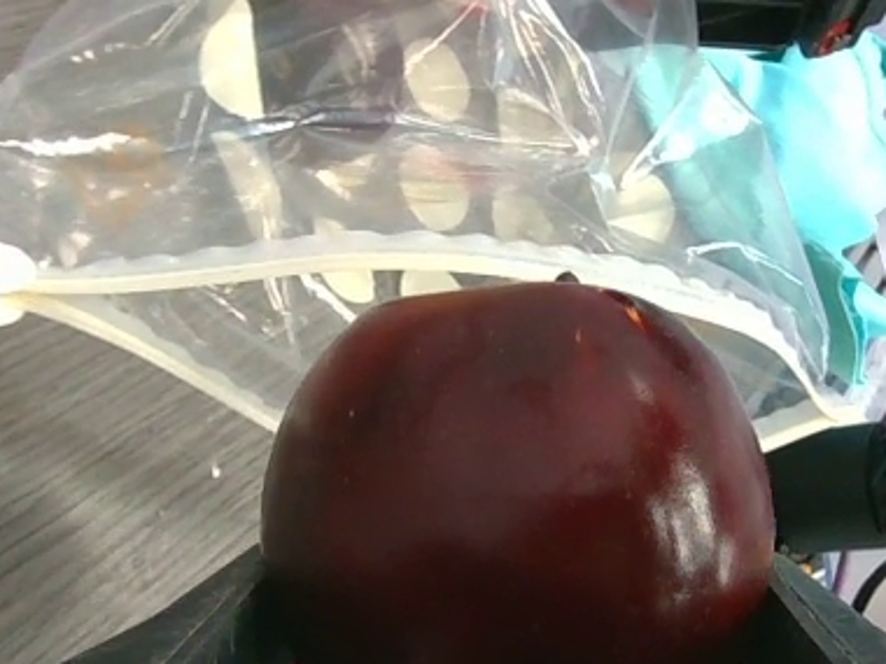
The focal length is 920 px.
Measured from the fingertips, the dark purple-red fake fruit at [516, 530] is 45 millimeters away.
